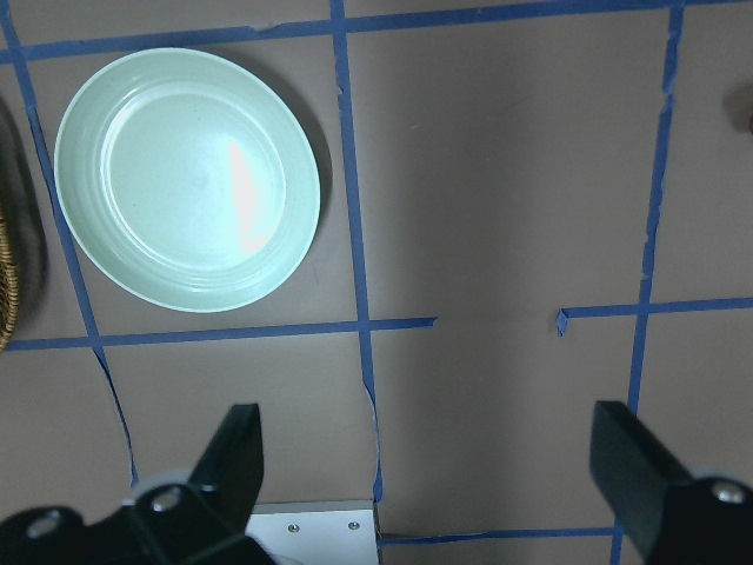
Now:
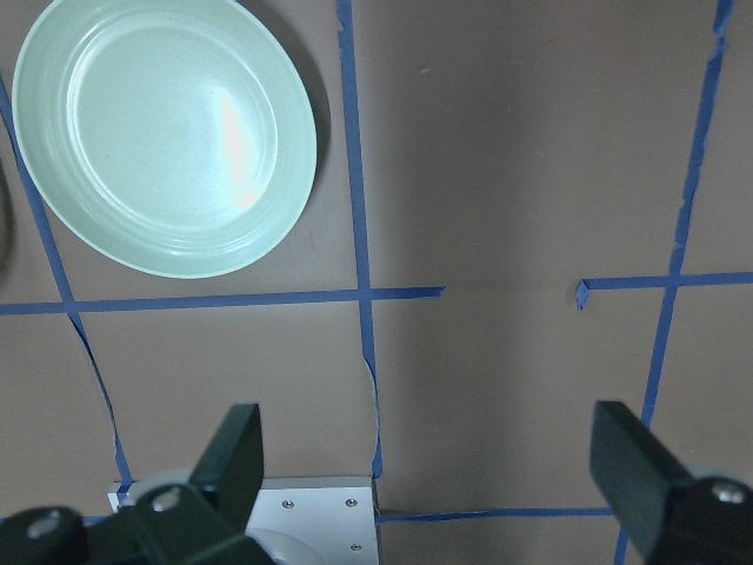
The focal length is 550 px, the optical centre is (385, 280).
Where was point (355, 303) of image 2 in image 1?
[356, 333]
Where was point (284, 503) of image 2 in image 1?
[289, 527]
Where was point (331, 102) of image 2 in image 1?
[332, 155]
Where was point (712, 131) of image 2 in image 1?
[668, 174]
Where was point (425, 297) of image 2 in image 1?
[419, 327]
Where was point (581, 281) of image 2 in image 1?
[560, 311]
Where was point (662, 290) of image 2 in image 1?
[634, 317]
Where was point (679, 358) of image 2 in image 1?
[655, 380]
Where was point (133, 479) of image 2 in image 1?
hidden
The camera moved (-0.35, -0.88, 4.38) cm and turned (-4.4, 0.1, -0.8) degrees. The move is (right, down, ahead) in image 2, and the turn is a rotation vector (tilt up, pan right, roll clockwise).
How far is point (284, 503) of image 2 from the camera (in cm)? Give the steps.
Match in image 1: (289, 527)
Lens distortion: small
With the camera's turn undone = (289, 527) rotated by (4.4, -0.1, 0.8) degrees = (288, 477)
Shift in y = 477 - 503 = -26 px
Pixels from centre = 477 - 280 = 197 px
Depth = (focal length * move down - pixels from centre * move ahead) / shift = (550 * (-0.88) - 197 * 4.38) / (-26) = (-484 - 862.86) / (-26) = -1346.86 / (-26) = 51.8 cm
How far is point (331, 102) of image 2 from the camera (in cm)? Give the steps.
Match in image 1: (332, 155)
Lens distortion: small
With the camera's turn undone = (332, 155) rotated by (4.4, -0.1, 0.8) degrees = (332, 109)
Shift in y = 109 - 102 = 7 px, too small to triangulate
Depth by eye ≈ 37.1 cm
